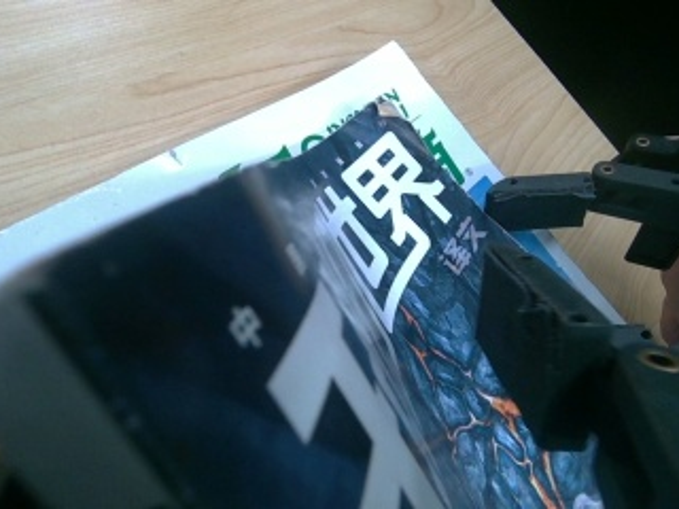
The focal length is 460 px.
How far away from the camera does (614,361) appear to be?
0.067m

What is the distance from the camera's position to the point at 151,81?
0.169 metres

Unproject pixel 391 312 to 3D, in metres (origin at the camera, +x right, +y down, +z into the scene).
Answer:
(0.017, 0.019, 0.151)

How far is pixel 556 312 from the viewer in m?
0.073

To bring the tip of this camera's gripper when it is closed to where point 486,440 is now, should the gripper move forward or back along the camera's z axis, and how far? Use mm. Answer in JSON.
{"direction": "forward", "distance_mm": 32}

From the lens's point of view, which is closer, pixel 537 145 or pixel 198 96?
pixel 198 96

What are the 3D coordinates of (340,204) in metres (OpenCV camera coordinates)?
(0.000, -0.017, 0.158)

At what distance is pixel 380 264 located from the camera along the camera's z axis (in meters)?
0.156

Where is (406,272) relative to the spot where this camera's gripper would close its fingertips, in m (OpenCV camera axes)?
(0.013, -0.001, 0.045)

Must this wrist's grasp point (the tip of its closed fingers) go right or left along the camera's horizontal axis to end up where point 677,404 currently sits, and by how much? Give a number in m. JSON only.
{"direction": "right", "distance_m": 0.032}

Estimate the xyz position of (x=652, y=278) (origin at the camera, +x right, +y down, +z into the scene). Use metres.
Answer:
(0.192, 0.015, 0.280)

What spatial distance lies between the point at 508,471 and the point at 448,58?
8.87 inches

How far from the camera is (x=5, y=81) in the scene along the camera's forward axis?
14.4 centimetres

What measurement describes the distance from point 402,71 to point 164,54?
0.097 meters

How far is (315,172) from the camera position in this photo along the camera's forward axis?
0.160 m

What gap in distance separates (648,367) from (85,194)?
13.0 centimetres

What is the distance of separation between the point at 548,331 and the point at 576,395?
11mm

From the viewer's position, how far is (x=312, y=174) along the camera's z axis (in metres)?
0.159

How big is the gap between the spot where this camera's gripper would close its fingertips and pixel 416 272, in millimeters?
49

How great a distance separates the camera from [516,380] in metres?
0.083

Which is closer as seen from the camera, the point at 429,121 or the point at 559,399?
the point at 559,399

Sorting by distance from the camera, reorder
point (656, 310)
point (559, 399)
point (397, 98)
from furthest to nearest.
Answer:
1. point (656, 310)
2. point (397, 98)
3. point (559, 399)

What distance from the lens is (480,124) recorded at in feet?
0.849

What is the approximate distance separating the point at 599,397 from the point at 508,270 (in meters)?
0.028

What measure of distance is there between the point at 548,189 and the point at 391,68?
8.2 centimetres

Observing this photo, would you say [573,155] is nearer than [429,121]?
No

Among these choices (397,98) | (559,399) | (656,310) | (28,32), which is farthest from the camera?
(656,310)
